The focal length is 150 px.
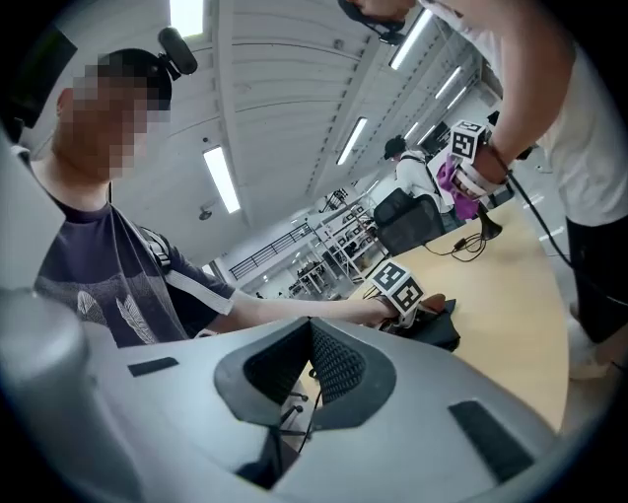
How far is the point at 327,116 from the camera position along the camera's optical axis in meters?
2.006

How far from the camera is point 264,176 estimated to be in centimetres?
245.9

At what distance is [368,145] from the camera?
139.54 inches

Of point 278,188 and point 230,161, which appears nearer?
point 230,161

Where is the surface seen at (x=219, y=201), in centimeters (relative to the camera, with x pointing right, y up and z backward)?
(-163.1, 85.4, -223.1)

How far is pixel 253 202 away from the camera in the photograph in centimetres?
292.9

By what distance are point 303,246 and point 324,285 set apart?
1192mm

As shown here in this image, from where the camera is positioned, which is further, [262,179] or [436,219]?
[262,179]

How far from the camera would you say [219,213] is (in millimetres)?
2462

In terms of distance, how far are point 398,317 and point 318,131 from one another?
3.029 m

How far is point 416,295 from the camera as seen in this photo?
24.2cm

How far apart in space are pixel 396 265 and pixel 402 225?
892 mm

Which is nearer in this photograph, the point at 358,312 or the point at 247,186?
the point at 358,312

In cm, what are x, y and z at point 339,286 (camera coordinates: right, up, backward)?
(66.4, -91.0, -377.3)

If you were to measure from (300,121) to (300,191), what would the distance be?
1995mm

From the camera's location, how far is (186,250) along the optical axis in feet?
8.439

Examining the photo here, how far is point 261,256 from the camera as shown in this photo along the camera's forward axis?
3.780m
